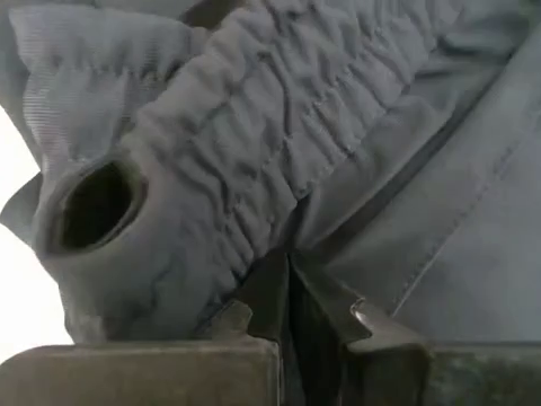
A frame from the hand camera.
> Checking: how far is pixel (328, 131) from pixel (424, 259), in cm?
It comes to 5.5 cm.
> Is pixel (424, 170) or is pixel (178, 71) the farther one from the camera?
The more distant is pixel (424, 170).
> Please verify whether the lens is less than 6.1 cm from pixel (424, 259). Answer yes or no.
no
